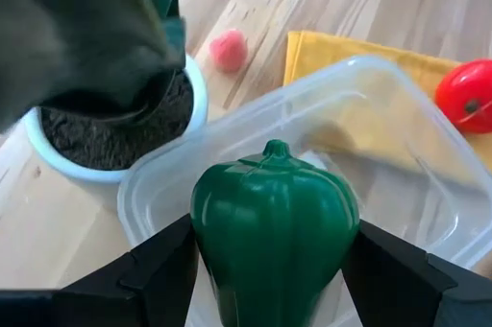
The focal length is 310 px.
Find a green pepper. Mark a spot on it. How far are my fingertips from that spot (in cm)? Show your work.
Where the fingertips would meet: pixel (273, 229), depth ≈ 11.0 cm
Green pepper: pixel (274, 244), depth ≈ 7.3 cm
Forward = object depth - fingertip depth = 7.3 - 11.0 = -3.7 cm
Right of the fingertips ≈ -0.3 cm
Down from the fingertips ≈ -0.3 cm
Distance = sqrt(forward^2 + right^2 + down^2) = sqrt((-3.7)^2 + (-0.3)^2 + (-0.3)^2) = 3.7 cm
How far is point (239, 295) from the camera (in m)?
0.082
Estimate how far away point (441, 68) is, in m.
0.289
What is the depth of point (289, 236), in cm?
7.3
